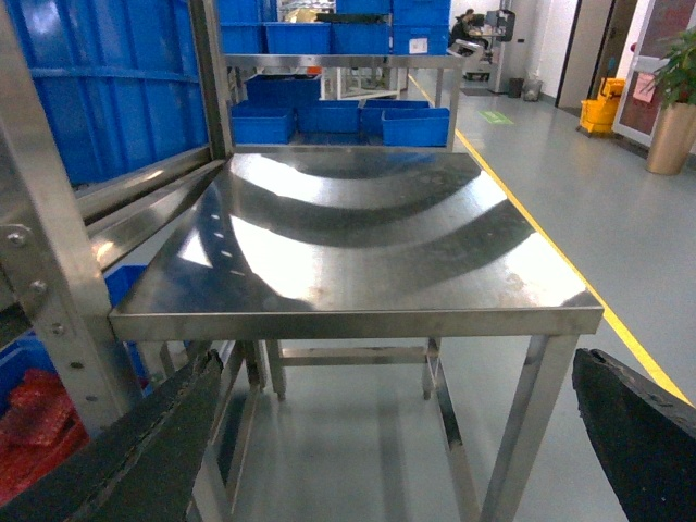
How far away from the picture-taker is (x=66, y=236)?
396 millimetres

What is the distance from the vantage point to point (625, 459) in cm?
8.4

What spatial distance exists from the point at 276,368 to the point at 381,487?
0.439 metres

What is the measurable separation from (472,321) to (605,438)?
398 mm

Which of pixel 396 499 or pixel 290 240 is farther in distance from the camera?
pixel 396 499

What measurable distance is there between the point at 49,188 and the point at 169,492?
0.389m

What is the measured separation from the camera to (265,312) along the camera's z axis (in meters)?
0.474

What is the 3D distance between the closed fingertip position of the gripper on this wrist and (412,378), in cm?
143.0

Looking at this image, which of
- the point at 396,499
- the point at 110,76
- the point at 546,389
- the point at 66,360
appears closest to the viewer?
the point at 66,360

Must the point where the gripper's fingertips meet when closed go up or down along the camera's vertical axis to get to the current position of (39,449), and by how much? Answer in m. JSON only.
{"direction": "down", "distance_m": 0.294}

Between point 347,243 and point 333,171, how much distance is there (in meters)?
0.333

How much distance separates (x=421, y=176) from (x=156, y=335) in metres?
0.595

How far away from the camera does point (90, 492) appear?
0.061 meters

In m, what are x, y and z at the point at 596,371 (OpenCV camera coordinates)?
(0.051, 0.021, 0.092)

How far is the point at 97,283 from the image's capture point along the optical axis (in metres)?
0.443

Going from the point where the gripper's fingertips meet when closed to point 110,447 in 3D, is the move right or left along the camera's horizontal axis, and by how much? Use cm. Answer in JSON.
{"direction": "left", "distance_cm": 4.8}

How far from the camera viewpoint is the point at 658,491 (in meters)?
0.077

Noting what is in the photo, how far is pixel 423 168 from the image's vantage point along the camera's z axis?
0.930 m

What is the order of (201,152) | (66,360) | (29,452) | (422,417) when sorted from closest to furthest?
(66,360), (29,452), (201,152), (422,417)

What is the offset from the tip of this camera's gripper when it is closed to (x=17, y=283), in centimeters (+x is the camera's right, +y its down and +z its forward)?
(-31.2, -1.1, 29.1)

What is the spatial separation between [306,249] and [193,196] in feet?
0.983

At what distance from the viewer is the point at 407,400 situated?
54.83 inches

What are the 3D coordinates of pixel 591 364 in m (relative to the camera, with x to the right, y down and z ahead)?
(0.051, 0.021, 0.095)

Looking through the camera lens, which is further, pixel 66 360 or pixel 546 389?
pixel 546 389

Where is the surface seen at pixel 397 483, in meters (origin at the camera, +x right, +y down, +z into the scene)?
(0.111, 0.558, 1.143)

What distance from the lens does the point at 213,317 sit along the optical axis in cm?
47.0
